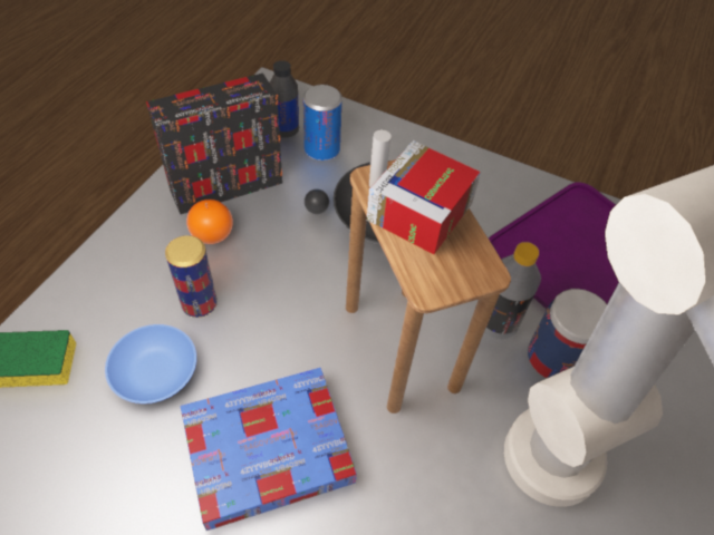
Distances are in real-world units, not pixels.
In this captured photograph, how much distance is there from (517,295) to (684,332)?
1.071 feet

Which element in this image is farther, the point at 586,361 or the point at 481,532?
the point at 481,532

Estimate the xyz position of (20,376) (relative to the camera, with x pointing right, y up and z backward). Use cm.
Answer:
(-44.2, -14.3, -84.6)

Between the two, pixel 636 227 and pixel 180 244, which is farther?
pixel 180 244

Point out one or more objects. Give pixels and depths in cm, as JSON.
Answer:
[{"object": "ball", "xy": [316, 201], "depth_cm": 104.9}, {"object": "cylinder", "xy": [379, 155], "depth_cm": 70.1}, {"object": "sponge", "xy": [28, 359], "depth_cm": 85.7}, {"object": "bottle", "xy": [517, 292], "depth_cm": 85.7}]

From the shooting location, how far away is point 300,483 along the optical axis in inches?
30.56

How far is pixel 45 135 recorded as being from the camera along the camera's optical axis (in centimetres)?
217.7

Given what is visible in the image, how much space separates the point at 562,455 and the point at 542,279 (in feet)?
1.220

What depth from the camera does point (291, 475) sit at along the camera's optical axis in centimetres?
78.1

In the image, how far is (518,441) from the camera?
82.1 centimetres

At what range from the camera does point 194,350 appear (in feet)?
2.899

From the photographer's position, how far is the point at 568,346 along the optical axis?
2.739 feet

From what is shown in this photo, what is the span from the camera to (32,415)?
84.8 cm

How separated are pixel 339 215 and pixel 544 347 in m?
0.374

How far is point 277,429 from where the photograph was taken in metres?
0.815

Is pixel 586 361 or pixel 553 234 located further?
pixel 553 234

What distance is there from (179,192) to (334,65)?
1618 millimetres

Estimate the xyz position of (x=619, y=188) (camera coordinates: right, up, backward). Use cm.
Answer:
(88.7, 26.6, -215.9)
